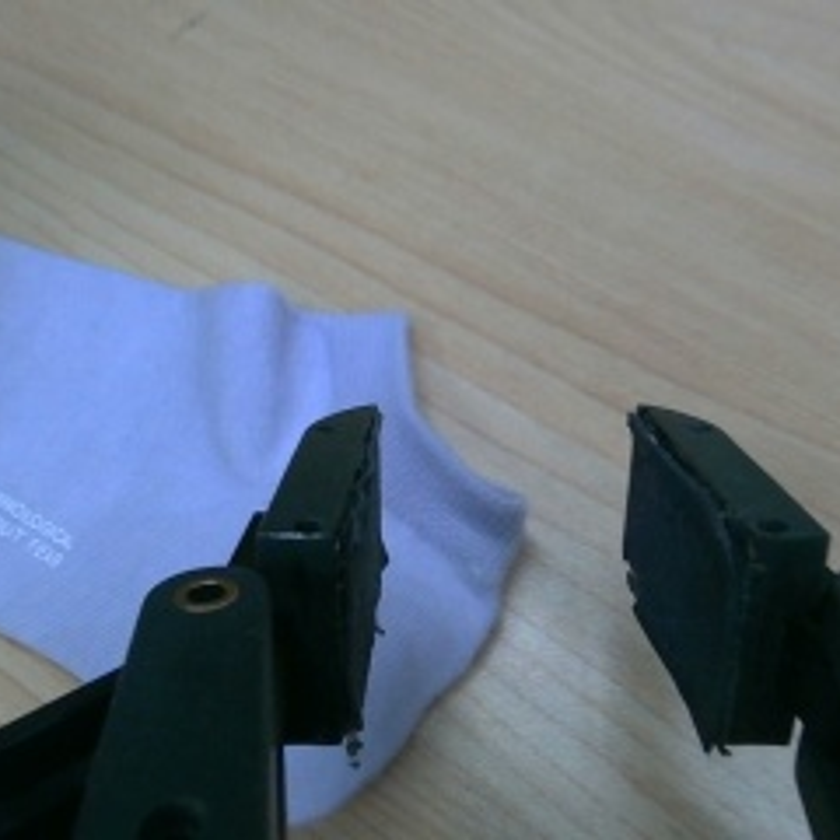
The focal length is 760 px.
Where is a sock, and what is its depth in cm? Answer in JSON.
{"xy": [29, 414], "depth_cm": 16.3}
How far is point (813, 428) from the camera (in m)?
0.141
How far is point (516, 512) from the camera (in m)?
0.128
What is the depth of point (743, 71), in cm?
19.4
